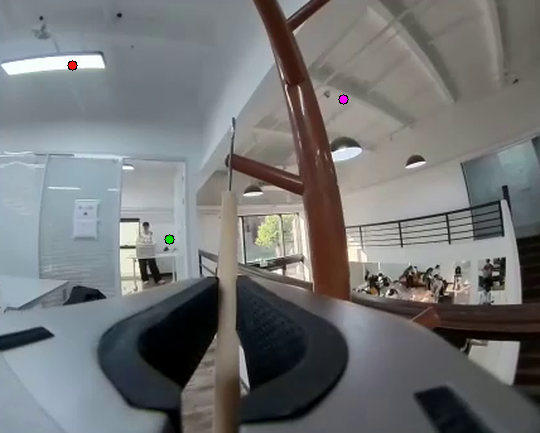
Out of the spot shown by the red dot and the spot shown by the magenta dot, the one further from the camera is the spot shown by the magenta dot.
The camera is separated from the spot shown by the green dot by 3.97m.
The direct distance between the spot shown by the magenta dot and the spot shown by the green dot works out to 4.66m.
